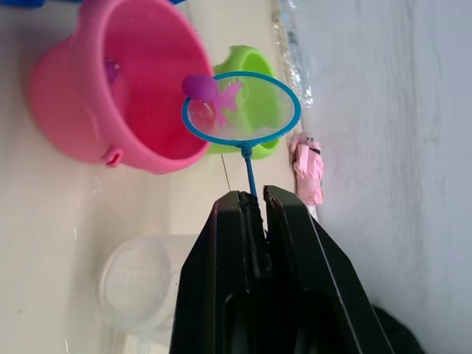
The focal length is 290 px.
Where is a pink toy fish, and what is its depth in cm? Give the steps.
Pixel: (200, 88)
Edges: (186, 94), (237, 105)
Span in the image = √((237 − 186)² + (105 − 94)²) = 52 px
Actual span ≈ 3.4 cm
Depth = focal length × actual span / span in the image = 290 × 3.4 / 52 = 19.0 cm
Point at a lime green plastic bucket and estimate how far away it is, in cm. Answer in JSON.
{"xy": [245, 58], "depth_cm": 27.8}
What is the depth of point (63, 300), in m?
0.206
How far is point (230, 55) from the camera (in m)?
0.274
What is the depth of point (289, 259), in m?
0.061
